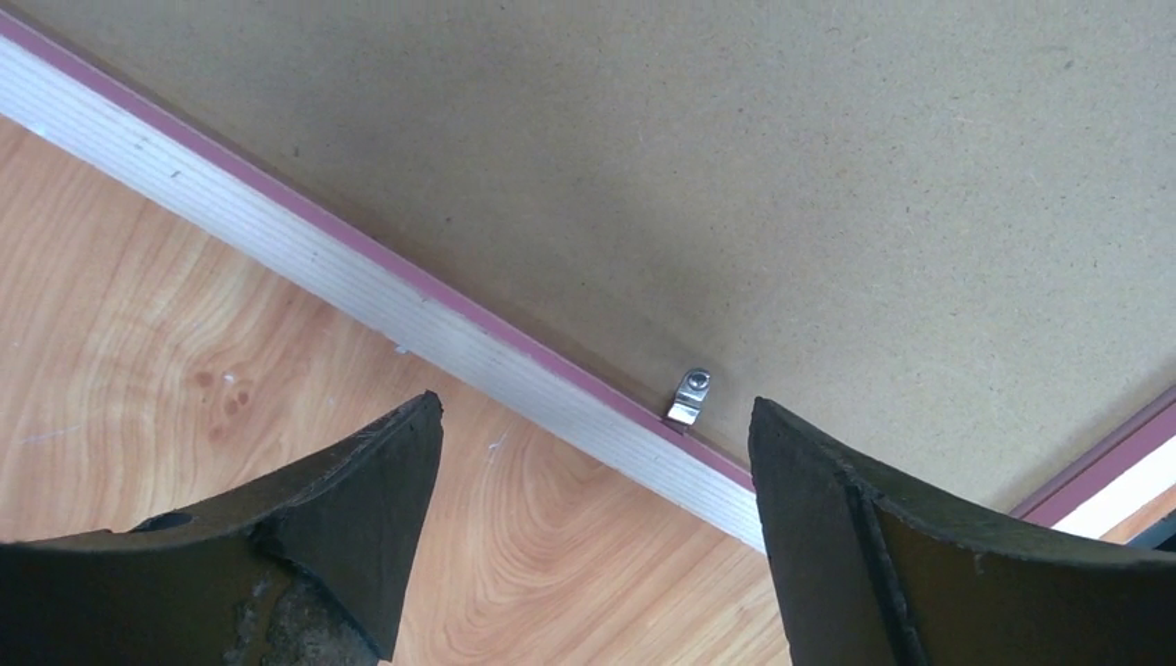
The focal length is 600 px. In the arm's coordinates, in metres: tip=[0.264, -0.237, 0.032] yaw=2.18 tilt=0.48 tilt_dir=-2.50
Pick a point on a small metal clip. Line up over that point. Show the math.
Small metal clip: pixel (696, 382)
Spot straight below the gripper: (594, 390)
Offset right in the picture ≈ 0.029 m
Offset up in the picture ≈ -0.001 m
Picture right, in the arm's axes = (cos(yaw), sin(yaw)) = (cos(2.18), sin(2.18)) = (-0.572, 0.820)
Picture up, in the arm's axes = (-sin(yaw), cos(yaw)) = (-0.820, -0.572)
Move = offset right × picture right + offset up × picture up = 0.029 × (-0.572, 0.820) + (-0.001) × (-0.820, -0.572) = (-0.016, 0.024) m
Target = tip + move = (0.264, -0.237) + (-0.016, 0.024) = (0.248, -0.213) m
Length of the move = √((-0.016)² + 0.024²) = 0.029 m
Lined up before the move (within 0.02 m)? 0.029 ≥ 0.02, so no
